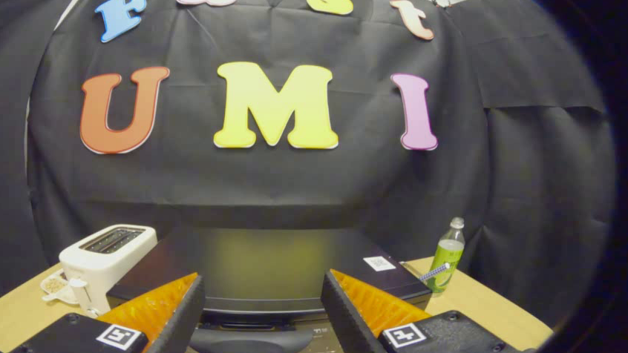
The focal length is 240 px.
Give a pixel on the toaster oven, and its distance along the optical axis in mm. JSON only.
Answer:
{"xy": [266, 268], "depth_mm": 244}

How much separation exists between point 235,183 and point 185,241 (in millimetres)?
291

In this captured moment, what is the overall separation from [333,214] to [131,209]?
0.544 meters

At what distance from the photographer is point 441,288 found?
16.45 inches

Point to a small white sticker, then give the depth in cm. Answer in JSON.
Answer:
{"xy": [379, 264], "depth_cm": 26.4}

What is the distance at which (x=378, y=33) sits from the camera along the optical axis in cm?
72.9

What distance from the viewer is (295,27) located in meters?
0.650

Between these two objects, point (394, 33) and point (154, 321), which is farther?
point (394, 33)

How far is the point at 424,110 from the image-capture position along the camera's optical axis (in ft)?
2.349

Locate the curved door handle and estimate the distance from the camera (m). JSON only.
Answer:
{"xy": [252, 342], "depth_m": 0.136}

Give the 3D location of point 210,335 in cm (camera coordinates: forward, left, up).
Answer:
(13.4, 7.3, -14.5)

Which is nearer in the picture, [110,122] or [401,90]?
[110,122]

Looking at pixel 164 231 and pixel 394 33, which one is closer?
pixel 164 231

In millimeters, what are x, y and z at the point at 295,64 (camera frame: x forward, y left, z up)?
(642, 40, 386)

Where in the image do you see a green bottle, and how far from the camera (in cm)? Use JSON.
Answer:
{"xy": [446, 256], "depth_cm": 40.1}

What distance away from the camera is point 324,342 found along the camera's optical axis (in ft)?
0.562

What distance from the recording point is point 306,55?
2.150ft

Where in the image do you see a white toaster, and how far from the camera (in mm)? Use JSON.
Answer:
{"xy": [102, 261], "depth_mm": 210}

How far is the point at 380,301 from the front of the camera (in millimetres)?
103

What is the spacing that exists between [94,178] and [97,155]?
0.076 metres

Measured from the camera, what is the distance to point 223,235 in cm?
33.2

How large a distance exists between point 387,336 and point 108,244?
1.393 feet

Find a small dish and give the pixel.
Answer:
[54,285]
